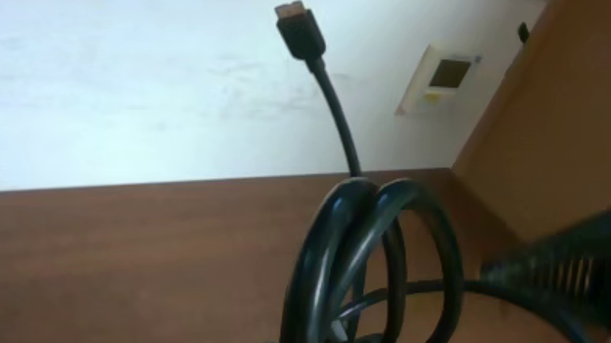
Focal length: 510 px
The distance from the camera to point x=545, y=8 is 36.4 inches.
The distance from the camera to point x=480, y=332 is 27.7 inches.
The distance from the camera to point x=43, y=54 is 21.6 inches.
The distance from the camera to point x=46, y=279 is 21.4 inches.
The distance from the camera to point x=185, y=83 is 25.9 inches.
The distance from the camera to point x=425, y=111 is 36.4 inches.
